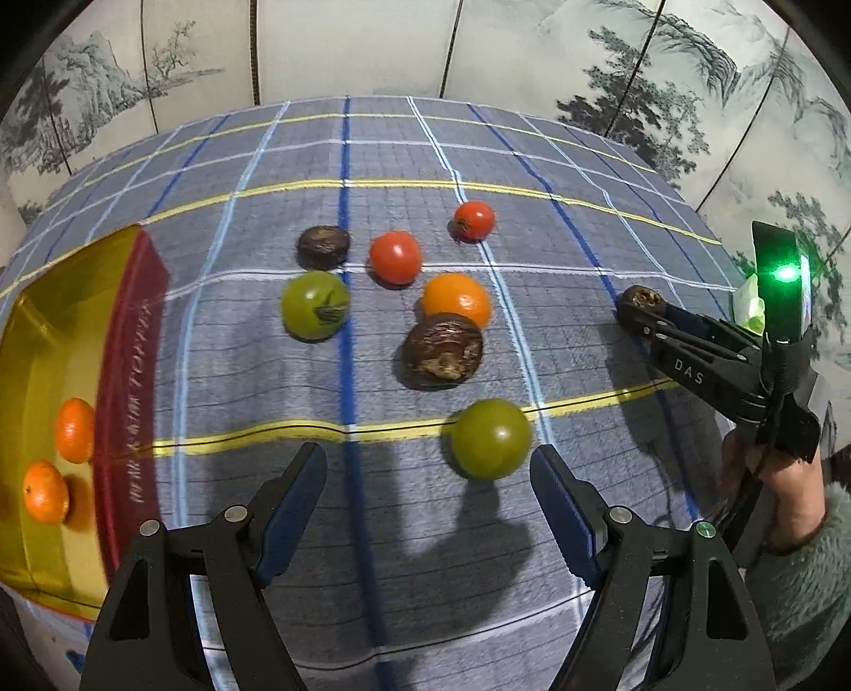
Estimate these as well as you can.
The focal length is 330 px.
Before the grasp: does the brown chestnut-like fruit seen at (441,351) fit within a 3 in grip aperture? Yes
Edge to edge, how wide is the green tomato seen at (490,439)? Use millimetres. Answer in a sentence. The physical width of the green tomato seen at (490,439) comes out to 37 mm.
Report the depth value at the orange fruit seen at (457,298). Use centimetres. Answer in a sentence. The orange fruit seen at (457,298) has a depth from the camera of 17 cm.
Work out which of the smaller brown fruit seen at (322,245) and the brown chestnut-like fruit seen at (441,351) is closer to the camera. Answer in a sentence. Between the smaller brown fruit seen at (322,245) and the brown chestnut-like fruit seen at (441,351), the one closer to the camera is the brown chestnut-like fruit.
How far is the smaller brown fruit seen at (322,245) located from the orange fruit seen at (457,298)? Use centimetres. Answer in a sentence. The Euclidean distance from the smaller brown fruit seen at (322,245) to the orange fruit seen at (457,298) measures 9 cm.
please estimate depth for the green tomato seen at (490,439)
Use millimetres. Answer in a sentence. The range from the camera to the green tomato seen at (490,439) is 129 mm.
